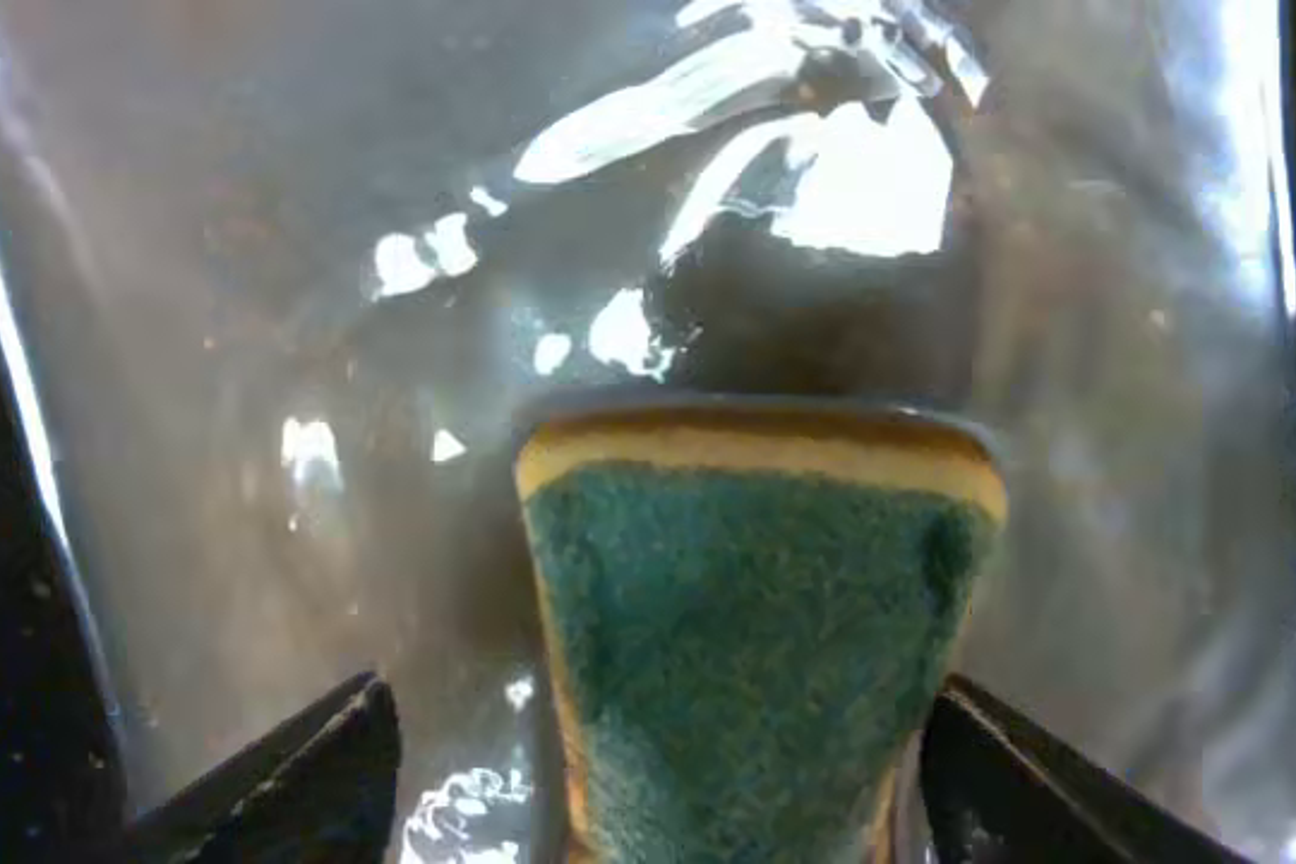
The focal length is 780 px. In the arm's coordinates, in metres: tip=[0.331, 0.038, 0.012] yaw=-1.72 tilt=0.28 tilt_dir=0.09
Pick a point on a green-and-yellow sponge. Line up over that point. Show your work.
Green-and-yellow sponge: at (762, 627)
Spot straight below the gripper: (656, 715)
Error right in the image: about 0.012 m
Error up in the image: about 0.014 m
Image right, in the arm's axes = (cos(yaw), sin(yaw)) = (cos(-1.72), sin(-1.72)) = (-0.149, -0.989)
Image up, in the arm's axes = (-sin(yaw), cos(yaw)) = (0.989, -0.149)
Move = error right * image right + error up * image up = 0.012 * (-0.149, -0.989) + 0.014 * (0.989, -0.149) = (0.012, -0.014) m
Target = tip + move = (0.331, 0.038) + (0.012, -0.014) = (0.343, 0.024) m
Length of the move = sqrt(0.012^2 + (-0.014)^2) = 0.018 m
Lined up to begin with (within 0.02 m)? 0.018 < 0.02, so yes
